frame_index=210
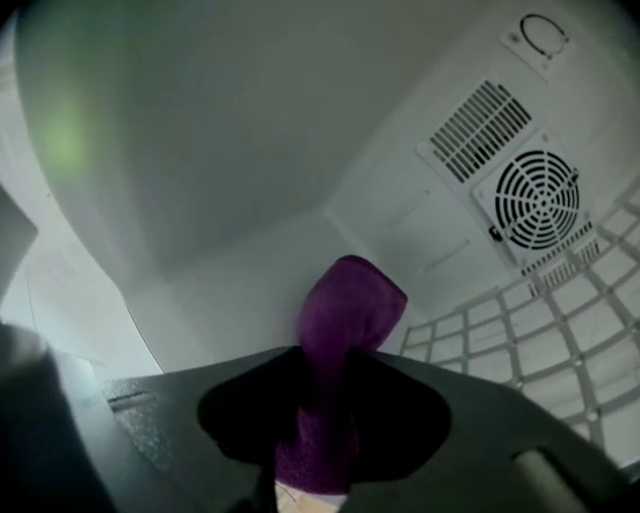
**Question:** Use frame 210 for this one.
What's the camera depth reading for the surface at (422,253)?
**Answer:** about 0.167 meters

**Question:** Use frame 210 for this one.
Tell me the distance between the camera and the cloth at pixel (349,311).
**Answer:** about 0.105 meters

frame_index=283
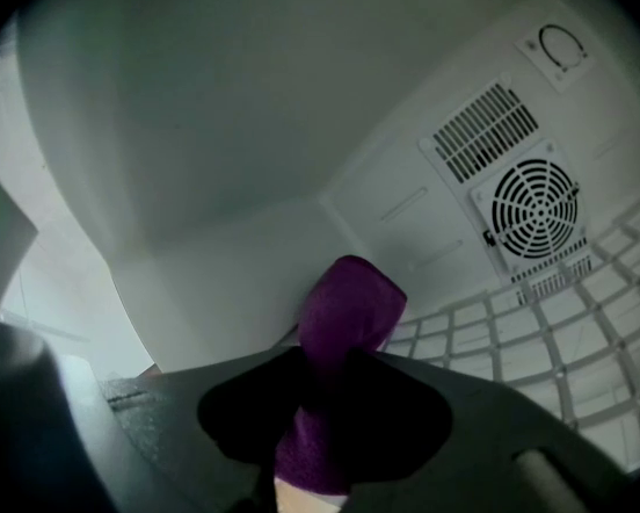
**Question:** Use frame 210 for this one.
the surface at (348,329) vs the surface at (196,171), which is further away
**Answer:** the surface at (348,329)

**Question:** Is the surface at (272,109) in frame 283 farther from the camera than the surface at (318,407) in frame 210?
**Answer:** no

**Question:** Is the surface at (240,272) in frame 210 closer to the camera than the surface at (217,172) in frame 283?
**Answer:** no

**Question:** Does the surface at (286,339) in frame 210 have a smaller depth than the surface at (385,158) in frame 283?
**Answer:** yes

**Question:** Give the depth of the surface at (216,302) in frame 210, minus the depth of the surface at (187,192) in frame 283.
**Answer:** 0.025 meters

